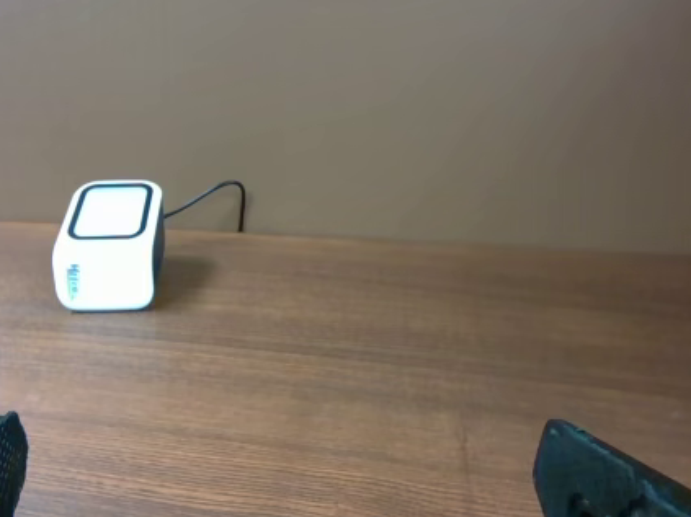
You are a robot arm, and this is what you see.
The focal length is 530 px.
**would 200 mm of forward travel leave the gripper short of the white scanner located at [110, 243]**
yes

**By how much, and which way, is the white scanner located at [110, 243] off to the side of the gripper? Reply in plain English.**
The lateral move that lines the hand up with the white scanner located at [110, 243] is 15.4 cm left.

